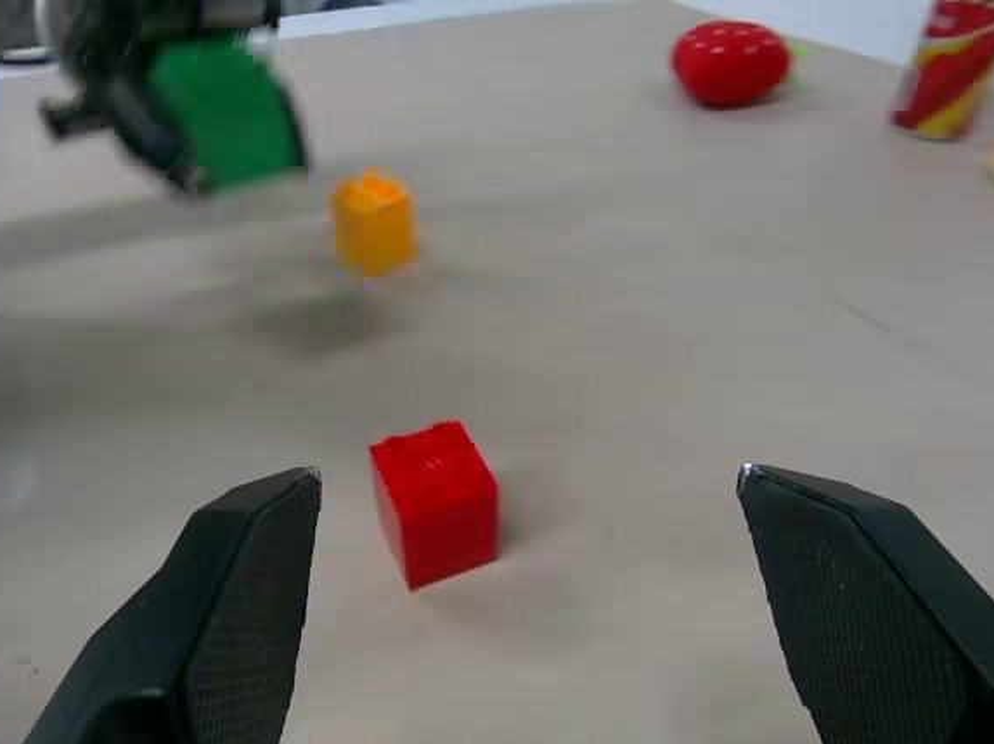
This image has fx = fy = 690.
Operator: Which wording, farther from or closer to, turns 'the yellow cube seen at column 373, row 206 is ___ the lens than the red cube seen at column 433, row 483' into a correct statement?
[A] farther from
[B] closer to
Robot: [A]
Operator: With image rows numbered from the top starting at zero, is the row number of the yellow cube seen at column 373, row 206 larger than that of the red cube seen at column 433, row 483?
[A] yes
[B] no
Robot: [B]
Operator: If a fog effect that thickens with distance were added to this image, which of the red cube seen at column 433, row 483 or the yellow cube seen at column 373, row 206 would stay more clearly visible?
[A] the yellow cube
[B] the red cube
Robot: [B]
